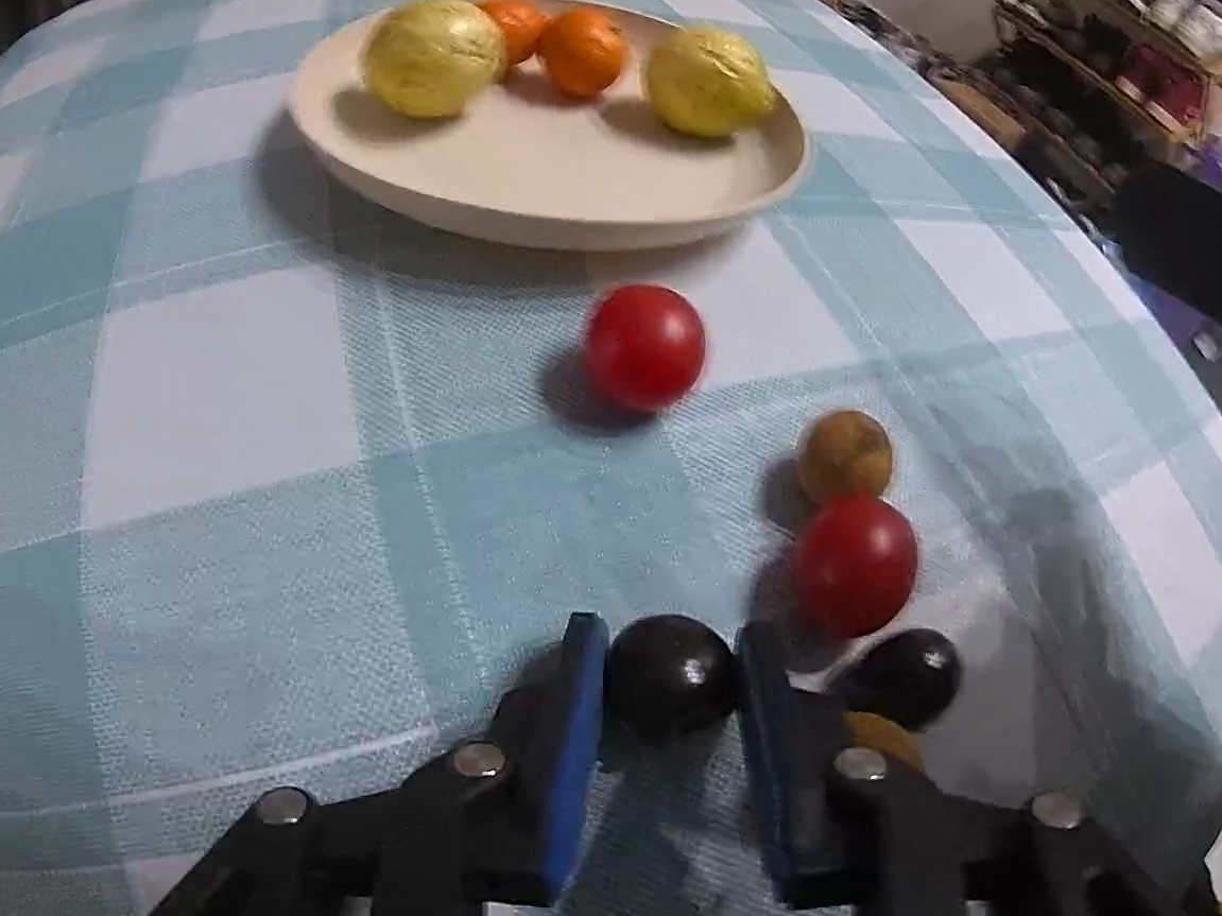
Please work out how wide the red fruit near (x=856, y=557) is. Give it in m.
About 0.033 m, judging by the image.

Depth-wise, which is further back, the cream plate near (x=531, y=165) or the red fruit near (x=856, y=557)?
It would be the cream plate.

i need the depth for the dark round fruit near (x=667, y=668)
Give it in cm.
Roughly 11.9 cm from the viewpoint.

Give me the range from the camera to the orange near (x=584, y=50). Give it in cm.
Around 25.5 cm.

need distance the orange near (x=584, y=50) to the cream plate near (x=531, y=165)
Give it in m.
Straight line: 0.070 m.

